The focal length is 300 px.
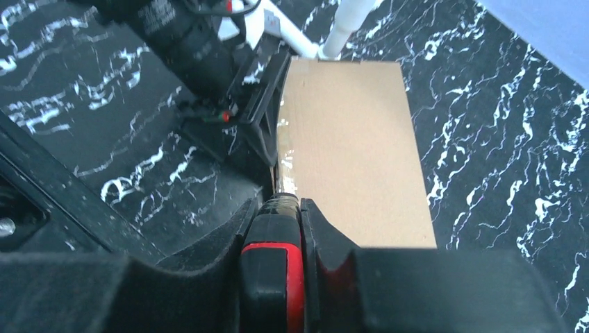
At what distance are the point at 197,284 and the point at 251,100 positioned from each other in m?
0.25

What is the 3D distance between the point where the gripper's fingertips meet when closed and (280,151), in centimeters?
20.4

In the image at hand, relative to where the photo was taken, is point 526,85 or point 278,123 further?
point 526,85

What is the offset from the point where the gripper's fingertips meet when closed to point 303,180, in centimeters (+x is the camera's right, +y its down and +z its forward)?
(1.7, -0.6, 19.6)

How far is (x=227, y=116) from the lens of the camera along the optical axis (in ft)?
0.94

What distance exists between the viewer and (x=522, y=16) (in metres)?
0.56

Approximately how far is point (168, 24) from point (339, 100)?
0.22 metres

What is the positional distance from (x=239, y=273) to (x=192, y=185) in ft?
1.03

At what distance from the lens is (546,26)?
55.0cm

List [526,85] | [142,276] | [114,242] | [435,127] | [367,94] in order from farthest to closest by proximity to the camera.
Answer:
1. [526,85]
2. [435,127]
3. [367,94]
4. [114,242]
5. [142,276]

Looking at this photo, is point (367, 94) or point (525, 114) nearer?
point (367, 94)

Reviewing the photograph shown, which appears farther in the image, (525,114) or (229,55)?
(525,114)

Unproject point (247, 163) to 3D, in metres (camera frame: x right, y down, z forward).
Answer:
(-0.063, -0.008, 0.403)

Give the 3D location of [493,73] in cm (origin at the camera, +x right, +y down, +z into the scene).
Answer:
(36.0, -17.4, 54.0)

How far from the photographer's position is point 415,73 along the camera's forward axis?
0.50m

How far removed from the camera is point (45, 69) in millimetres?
385

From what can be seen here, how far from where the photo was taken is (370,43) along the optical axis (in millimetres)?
502

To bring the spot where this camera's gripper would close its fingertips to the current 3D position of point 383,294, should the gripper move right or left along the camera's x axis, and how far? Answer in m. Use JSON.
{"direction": "right", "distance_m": 0.017}

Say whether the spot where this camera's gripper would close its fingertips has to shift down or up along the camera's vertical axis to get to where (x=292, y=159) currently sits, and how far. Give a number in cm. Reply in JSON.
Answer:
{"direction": "up", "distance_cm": 3.0}

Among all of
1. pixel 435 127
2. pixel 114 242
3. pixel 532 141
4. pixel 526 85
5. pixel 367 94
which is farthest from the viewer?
pixel 526 85

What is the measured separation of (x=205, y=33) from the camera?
0.854ft

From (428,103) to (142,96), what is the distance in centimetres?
43.3

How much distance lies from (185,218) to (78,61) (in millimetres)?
256

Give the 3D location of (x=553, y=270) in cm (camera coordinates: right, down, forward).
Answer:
(39.3, 15.3, 45.2)

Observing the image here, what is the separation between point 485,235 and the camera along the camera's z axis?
44.5 cm

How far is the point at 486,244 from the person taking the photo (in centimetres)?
44.1

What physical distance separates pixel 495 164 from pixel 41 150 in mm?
643
